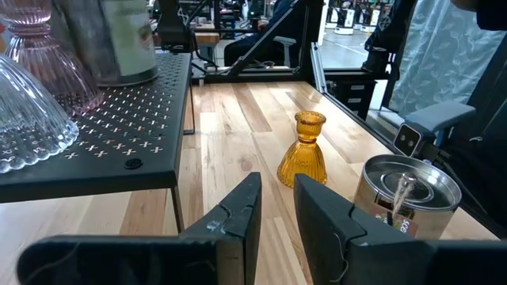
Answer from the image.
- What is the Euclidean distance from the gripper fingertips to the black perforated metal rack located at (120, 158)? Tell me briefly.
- That's about 10.0 centimetres.
